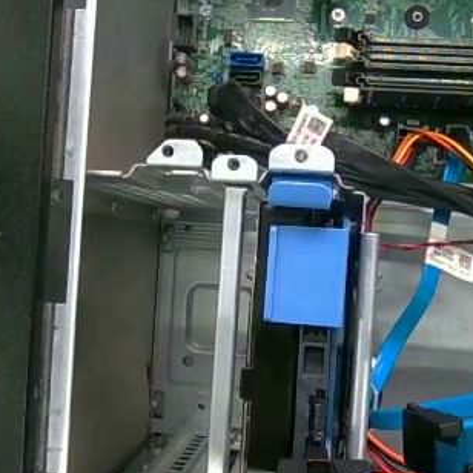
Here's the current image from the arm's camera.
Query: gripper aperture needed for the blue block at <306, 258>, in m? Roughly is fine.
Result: 0.02m
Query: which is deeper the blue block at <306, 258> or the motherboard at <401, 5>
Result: the motherboard
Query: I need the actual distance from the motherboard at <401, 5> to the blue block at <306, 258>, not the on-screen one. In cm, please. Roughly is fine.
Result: 19cm
